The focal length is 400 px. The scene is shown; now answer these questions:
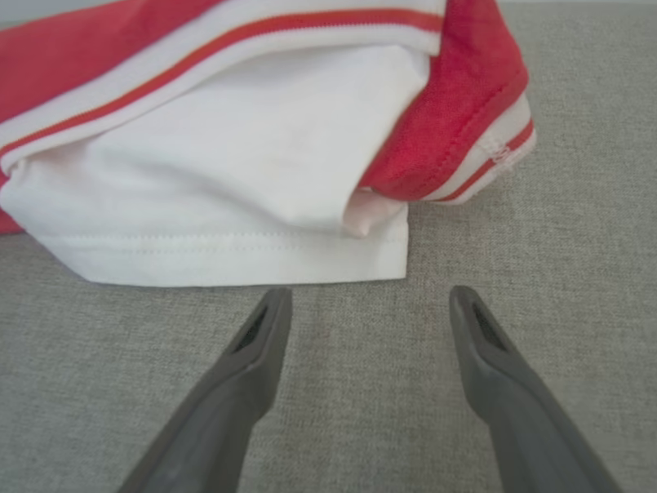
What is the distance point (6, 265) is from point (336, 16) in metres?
0.15

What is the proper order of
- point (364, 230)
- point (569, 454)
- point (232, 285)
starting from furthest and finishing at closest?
1. point (232, 285)
2. point (364, 230)
3. point (569, 454)

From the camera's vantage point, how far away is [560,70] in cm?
19.5

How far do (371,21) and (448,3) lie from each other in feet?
0.06

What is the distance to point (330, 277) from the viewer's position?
0.14 meters

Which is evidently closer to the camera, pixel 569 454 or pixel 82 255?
pixel 569 454

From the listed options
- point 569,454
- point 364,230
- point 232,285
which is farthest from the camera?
point 232,285

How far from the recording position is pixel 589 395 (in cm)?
10.5

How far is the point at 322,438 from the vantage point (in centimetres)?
11.2

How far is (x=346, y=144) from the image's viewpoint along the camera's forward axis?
10.4 cm

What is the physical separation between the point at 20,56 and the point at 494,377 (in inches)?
6.91

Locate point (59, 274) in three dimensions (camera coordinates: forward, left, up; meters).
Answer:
(0.157, 0.097, -0.010)

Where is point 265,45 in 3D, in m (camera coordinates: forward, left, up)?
(0.109, 0.016, 0.053)

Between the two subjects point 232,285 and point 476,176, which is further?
point 232,285

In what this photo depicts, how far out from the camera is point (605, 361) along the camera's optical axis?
0.11 metres

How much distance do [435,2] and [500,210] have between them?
0.257 ft

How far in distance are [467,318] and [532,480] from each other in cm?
3.7

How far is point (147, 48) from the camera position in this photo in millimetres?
126

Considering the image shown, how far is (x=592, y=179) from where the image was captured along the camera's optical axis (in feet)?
0.48

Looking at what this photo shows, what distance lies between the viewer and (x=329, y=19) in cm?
10.3

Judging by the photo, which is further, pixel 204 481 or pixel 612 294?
pixel 612 294

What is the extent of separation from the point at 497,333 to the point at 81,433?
122mm

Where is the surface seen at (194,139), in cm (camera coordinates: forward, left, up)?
(12.2, 3.8, 3.1)
